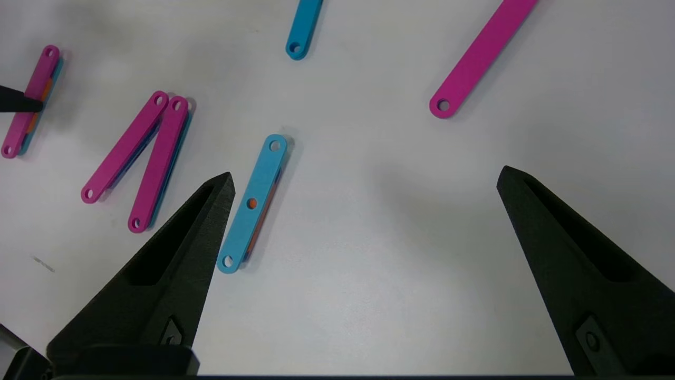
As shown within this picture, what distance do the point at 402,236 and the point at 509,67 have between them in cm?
14.8

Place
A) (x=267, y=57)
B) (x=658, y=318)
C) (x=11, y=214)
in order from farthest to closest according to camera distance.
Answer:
(x=11, y=214) > (x=267, y=57) > (x=658, y=318)

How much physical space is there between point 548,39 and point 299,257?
246 millimetres

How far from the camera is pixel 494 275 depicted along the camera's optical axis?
9.24 inches

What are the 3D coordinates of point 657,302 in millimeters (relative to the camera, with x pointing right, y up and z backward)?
(65, -22, -70)

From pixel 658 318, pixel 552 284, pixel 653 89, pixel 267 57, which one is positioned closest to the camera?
pixel 658 318

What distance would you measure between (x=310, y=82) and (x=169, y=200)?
166 millimetres

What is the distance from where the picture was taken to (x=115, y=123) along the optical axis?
340mm

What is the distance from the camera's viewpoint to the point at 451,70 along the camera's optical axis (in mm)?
262

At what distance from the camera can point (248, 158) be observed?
0.296 meters

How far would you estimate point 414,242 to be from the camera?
25.1cm

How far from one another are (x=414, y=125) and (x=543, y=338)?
0.170 m

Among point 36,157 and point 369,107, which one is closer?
point 369,107

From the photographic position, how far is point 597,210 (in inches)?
8.85

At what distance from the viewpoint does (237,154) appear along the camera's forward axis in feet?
0.981

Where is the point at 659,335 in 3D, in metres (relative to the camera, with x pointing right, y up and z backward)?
(0.062, -0.028, -0.067)

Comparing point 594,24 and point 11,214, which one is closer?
point 594,24

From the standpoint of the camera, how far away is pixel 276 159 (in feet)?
0.905

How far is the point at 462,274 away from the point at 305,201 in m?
0.130

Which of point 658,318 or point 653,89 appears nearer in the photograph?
point 658,318

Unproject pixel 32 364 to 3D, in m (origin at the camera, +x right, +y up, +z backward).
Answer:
(-0.363, -0.200, -0.403)

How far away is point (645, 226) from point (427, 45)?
19.3 cm

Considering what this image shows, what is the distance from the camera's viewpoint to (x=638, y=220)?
0.716 feet
